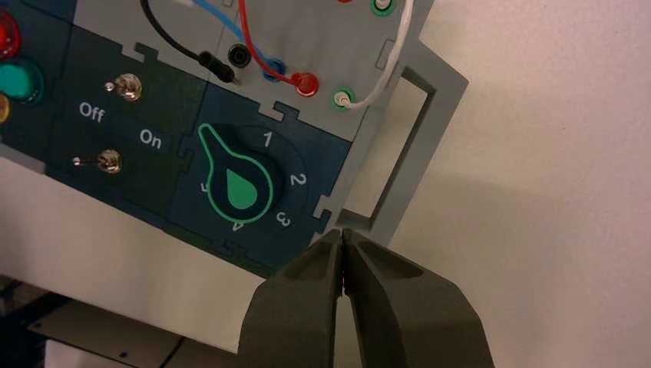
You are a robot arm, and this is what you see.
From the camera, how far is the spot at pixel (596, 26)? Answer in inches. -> 9.7 in.
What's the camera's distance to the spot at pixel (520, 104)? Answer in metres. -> 0.264 m.
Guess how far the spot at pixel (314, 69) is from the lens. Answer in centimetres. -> 19.4 cm.
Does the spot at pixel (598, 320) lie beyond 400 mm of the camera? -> No.
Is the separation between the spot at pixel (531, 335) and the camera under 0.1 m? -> No.
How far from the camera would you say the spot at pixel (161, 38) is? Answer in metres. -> 0.204 m.
